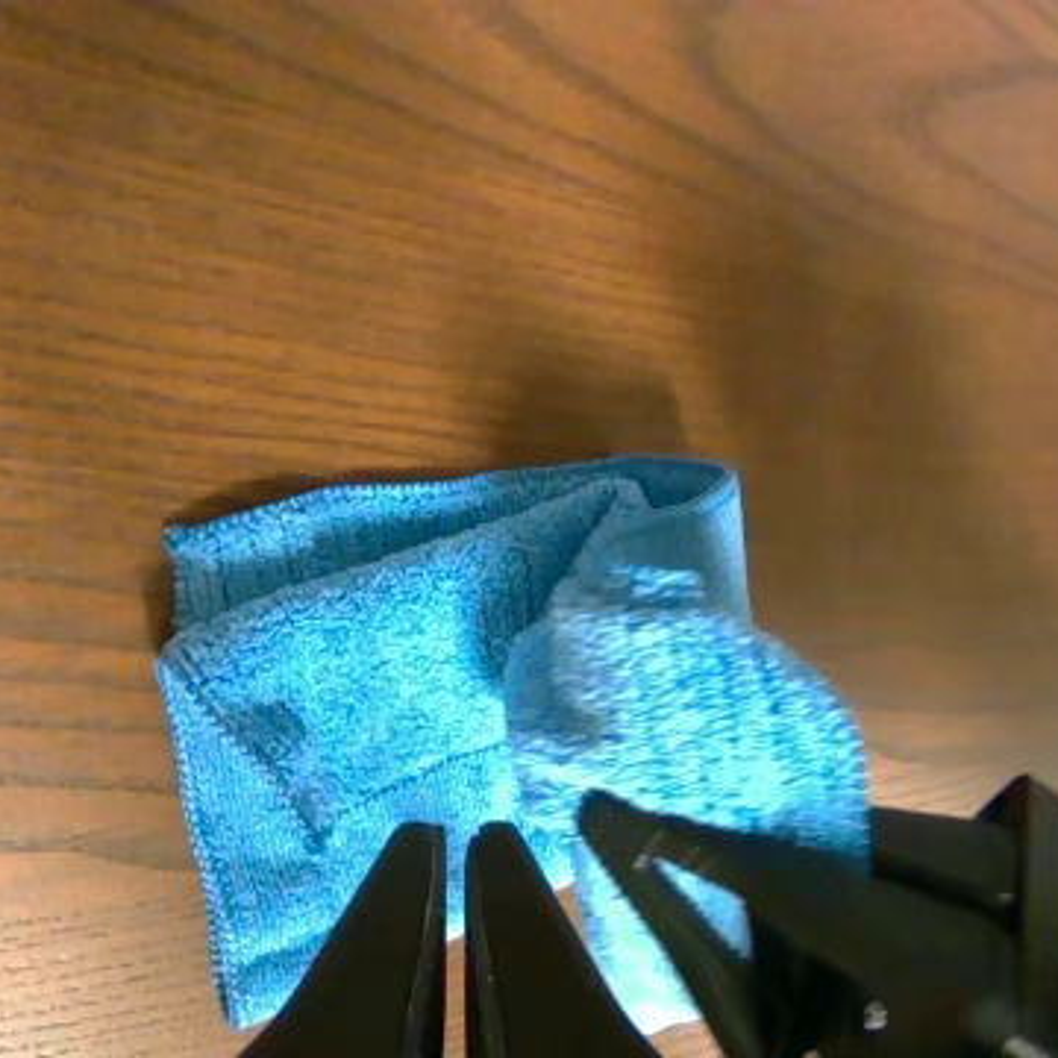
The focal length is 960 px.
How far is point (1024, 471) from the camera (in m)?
0.397
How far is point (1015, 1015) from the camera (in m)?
0.155
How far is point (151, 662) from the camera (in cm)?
22.5
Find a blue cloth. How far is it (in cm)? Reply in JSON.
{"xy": [471, 648], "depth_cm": 23.5}
